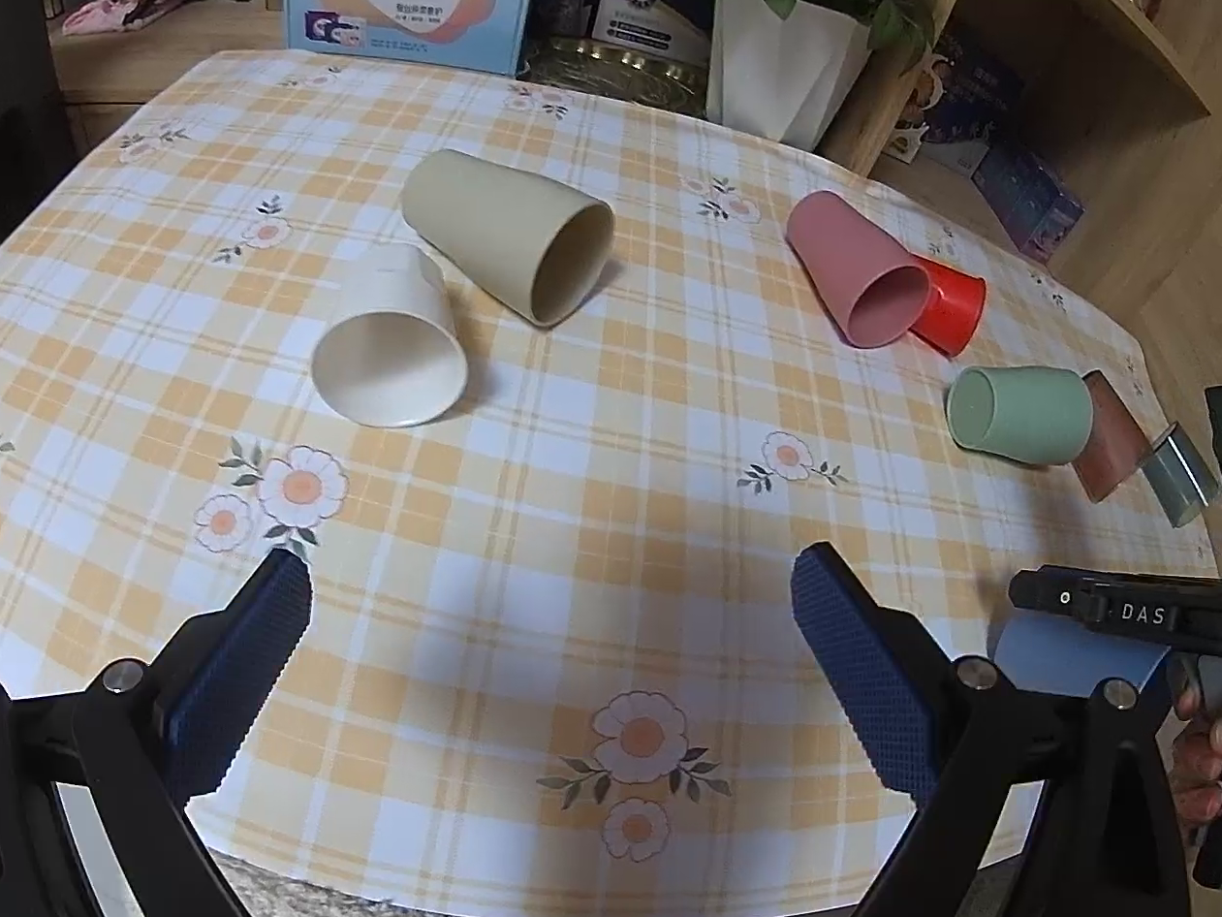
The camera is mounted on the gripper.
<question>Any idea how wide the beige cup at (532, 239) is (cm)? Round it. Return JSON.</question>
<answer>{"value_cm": 6}</answer>
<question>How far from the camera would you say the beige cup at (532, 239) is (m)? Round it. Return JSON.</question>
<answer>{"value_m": 0.27}</answer>
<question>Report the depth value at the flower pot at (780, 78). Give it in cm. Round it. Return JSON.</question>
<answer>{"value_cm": 46}</answer>
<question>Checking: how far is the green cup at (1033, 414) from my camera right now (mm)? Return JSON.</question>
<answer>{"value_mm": 289}</answer>
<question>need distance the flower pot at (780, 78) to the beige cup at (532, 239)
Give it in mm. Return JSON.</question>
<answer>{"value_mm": 359}</answer>
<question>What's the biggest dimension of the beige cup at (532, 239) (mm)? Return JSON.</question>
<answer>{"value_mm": 120}</answer>
